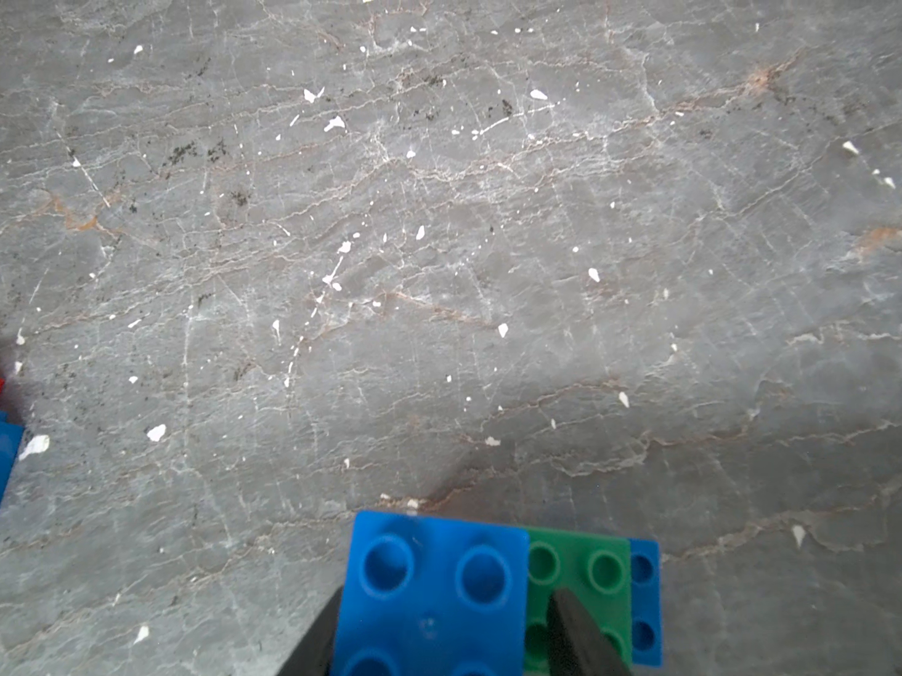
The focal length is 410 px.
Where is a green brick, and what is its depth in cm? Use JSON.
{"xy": [594, 555], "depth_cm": 10.3}
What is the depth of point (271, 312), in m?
0.193
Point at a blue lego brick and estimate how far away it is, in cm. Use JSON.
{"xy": [426, 673], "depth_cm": 6.6}
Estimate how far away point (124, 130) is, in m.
0.225
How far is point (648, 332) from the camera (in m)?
0.186
